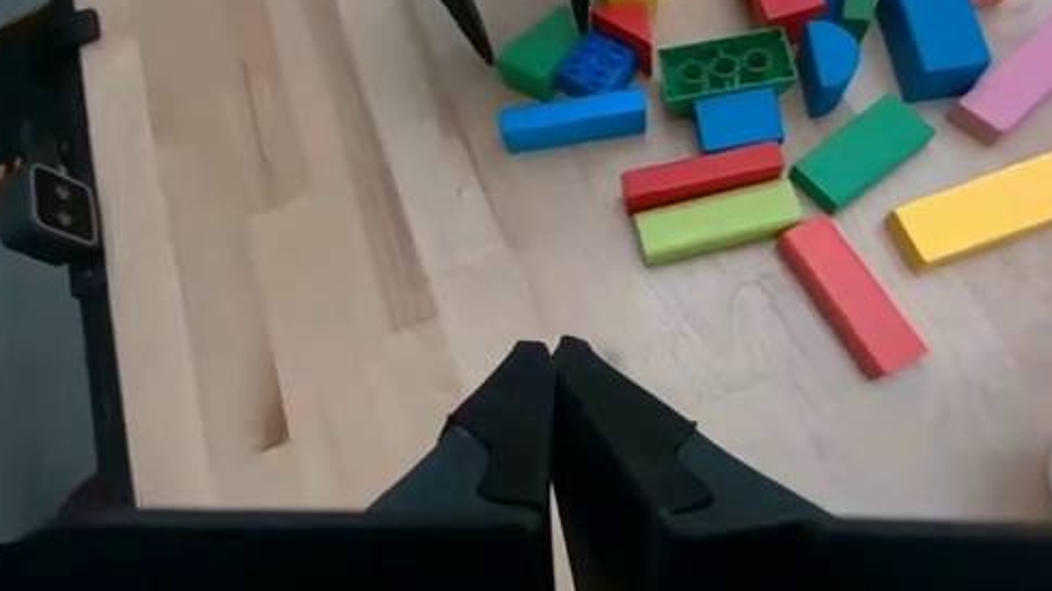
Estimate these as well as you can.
Query: will need to grip the green block at (884, 134), how wide is it
[cm]
Result: 3.0
Query: Determine the length of the green block at (884, 134). [cm]
Result: 6.5
